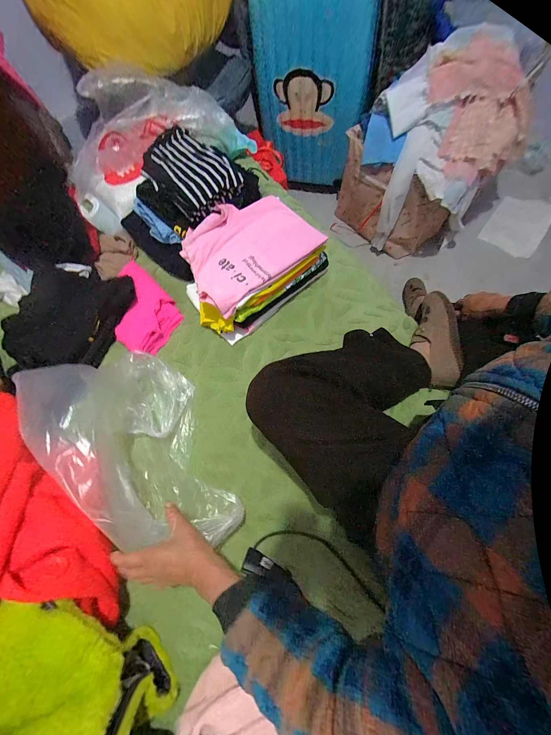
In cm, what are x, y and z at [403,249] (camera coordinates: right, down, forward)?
(53.1, -49.2, 110.8)

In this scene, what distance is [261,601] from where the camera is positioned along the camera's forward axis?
1.025ft

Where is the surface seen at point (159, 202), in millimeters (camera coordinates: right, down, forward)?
(-257, -366, 589)

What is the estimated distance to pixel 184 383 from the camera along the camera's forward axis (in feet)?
1.934

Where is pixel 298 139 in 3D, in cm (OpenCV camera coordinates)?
(9.3, -93.2, 108.9)

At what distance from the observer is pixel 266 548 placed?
0.478 metres

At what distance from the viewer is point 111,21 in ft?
2.255

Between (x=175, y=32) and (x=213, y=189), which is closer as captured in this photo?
(x=213, y=189)

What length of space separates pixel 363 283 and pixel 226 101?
101.6 cm

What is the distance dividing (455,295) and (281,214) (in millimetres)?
998

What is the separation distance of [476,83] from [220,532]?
1239mm

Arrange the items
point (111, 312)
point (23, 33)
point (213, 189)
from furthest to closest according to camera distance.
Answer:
point (23, 33), point (111, 312), point (213, 189)

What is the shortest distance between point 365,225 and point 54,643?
1.408 metres

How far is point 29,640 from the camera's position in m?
0.341

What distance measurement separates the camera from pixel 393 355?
1.827 ft

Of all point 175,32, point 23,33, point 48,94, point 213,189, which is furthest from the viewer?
point 48,94

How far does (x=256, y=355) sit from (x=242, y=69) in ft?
3.546

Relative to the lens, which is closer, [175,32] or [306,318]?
[306,318]

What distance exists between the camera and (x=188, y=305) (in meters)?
0.659

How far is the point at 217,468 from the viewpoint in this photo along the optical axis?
0.527 meters

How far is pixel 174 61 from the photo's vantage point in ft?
2.520

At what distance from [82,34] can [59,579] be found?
121.7cm

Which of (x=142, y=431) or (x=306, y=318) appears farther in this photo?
(x=306, y=318)
